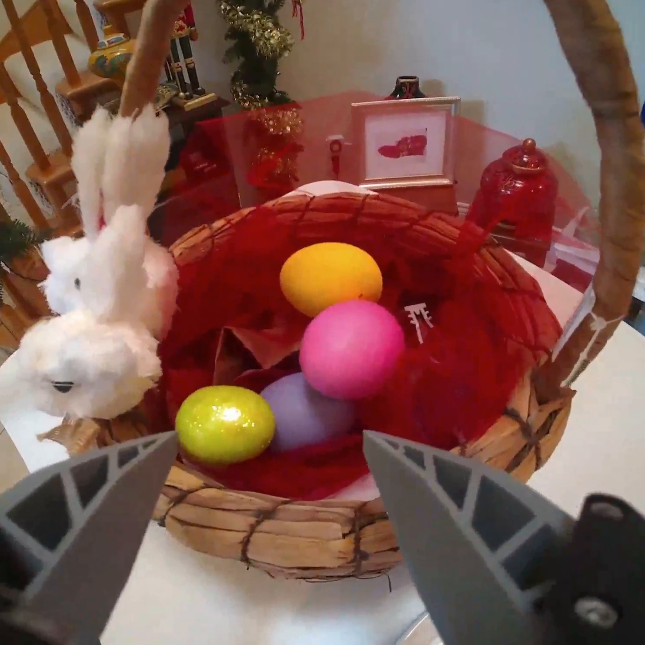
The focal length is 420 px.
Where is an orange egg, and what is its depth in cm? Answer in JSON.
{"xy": [329, 277], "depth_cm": 19.9}
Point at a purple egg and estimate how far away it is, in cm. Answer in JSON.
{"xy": [306, 413], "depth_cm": 18.5}
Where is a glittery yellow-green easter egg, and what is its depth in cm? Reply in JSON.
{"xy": [225, 424], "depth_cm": 17.3}
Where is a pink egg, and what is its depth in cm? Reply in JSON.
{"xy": [349, 346], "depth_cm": 15.4}
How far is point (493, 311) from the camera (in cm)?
19.3
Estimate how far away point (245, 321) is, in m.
0.241
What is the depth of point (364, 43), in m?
1.222
